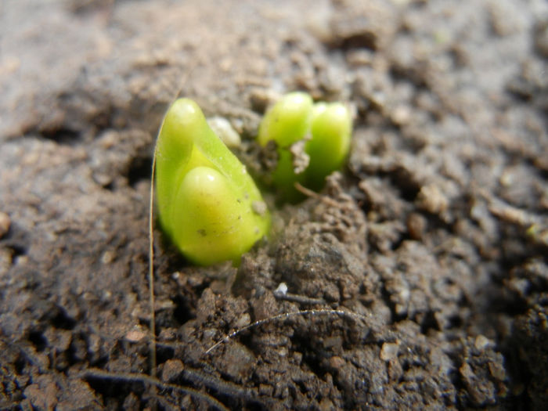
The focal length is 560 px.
[request] Tell me the distance between the camera and the young sprout at <204, 191>. A rough figure will do. Use a full sentence.
[reply] The picture puts the young sprout at <204, 191> at a depth of 6cm.
[request] Estimate how far from the lens point <270, 291> is. A rough figure will do. Use a full sentence.
[reply] The depth of point <270, 291> is 6cm.
[request] Is distance camera to point <223, 82> smaller than 4cm? (yes/no)
[reply] No
[request] Roughly how far is point <270, 291> from point <346, 285> in the actual scene? A rough figure will do. Use a full sentence.
[reply] The vector from point <270, 291> to point <346, 285> has a length of 1cm.
[request] Would you say point <346, 285> sits under 4cm away from the camera? (yes/no)
[reply] No
